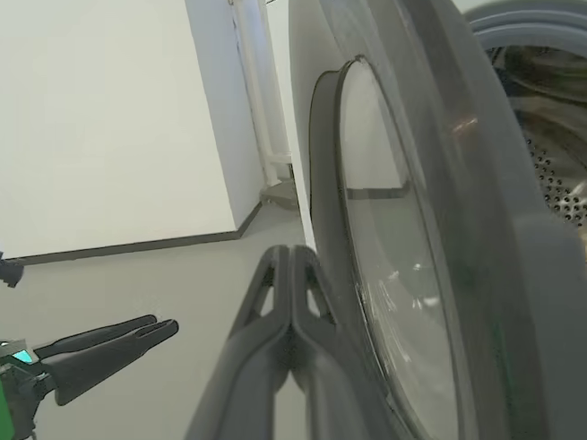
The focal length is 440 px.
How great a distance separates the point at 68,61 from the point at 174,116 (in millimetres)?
463

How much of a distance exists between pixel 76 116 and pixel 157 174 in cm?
39.9

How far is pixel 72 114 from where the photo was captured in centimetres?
163.3

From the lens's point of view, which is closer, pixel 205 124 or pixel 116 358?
pixel 116 358

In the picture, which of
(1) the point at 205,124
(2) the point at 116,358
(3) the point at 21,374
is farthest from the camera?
(1) the point at 205,124

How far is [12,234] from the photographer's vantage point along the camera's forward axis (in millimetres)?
1861

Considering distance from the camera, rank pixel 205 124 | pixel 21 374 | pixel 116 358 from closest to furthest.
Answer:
pixel 21 374, pixel 116 358, pixel 205 124

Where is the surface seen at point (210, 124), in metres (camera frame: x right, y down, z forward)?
(-0.299, -0.344, 1.531)

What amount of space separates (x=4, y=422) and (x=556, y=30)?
38.5 cm

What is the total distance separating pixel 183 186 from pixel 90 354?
138.3 centimetres

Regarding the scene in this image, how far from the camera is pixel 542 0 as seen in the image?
0.267 m

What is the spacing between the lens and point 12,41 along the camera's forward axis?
156.0cm

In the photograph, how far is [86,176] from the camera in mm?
1715

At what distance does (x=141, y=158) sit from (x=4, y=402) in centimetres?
152.0

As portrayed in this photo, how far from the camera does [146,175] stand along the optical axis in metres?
1.646

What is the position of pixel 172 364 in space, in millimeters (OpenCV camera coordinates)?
(-265, 315, 968)

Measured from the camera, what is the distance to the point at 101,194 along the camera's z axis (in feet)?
5.583

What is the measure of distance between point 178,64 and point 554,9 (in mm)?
1426

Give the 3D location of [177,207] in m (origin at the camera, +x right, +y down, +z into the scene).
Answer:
(-0.435, -0.048, 1.627)

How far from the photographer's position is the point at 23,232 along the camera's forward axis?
184.0cm

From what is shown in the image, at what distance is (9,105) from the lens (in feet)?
5.445

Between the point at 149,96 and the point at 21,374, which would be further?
the point at 149,96
